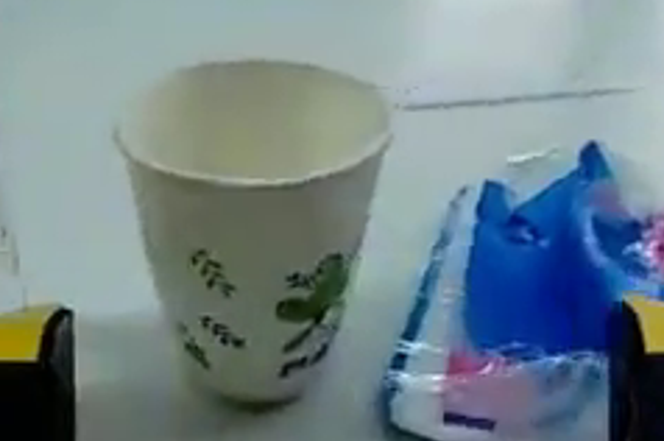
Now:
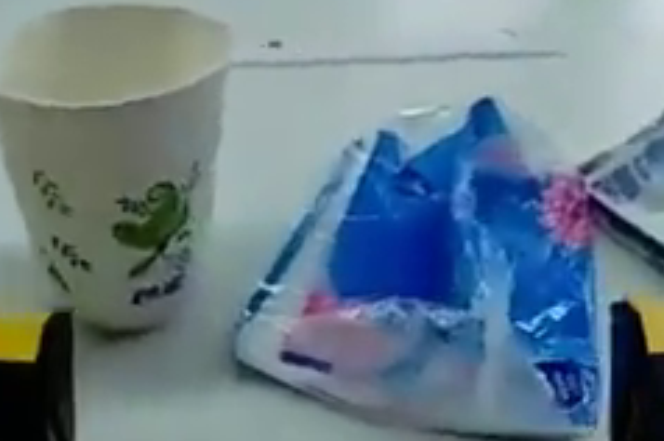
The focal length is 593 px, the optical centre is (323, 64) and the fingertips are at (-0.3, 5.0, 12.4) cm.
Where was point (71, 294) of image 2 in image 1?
[211, 372]
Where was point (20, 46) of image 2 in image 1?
[157, 110]
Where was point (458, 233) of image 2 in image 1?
[602, 281]
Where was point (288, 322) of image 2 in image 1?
[437, 381]
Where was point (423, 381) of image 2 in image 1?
[579, 428]
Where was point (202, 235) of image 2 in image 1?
[349, 301]
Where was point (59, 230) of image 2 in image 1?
[215, 309]
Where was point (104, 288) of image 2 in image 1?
[253, 365]
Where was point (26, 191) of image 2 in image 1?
[171, 265]
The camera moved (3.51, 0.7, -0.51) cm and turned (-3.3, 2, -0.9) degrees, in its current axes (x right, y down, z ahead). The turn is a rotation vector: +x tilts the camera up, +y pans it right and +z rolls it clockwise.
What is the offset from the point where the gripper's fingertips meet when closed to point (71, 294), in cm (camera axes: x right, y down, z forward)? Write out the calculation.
In image 1: (211, 372)
Lens distortion: too large to triangulate
Estimated depth ≈ 14.6 cm
Right of the camera ≈ -7.1 cm
Down from the camera ≈ 6.4 cm
Offset = (right, down, depth) - fingertips = (-7.1, 6.4, 14.6) - (-0.3, 5.0, 12.4) = (-6.8, 1.4, 2.2) cm
Would the fingertips close on that exact spot? no
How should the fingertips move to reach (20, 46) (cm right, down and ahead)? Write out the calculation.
In image 1: (157, 110)
Lens distortion: too large to triangulate
Estimated depth ≈ 15.2 cm
Right of the camera ≈ -8.6 cm
Down from the camera ≈ -0.5 cm
Offset = (right, down, depth) - fingertips = (-8.6, -0.5, 15.2) - (-0.3, 5.0, 12.4) = (-8.3, -5.5, 2.8) cm
Would the fingertips close on that exact spot? no
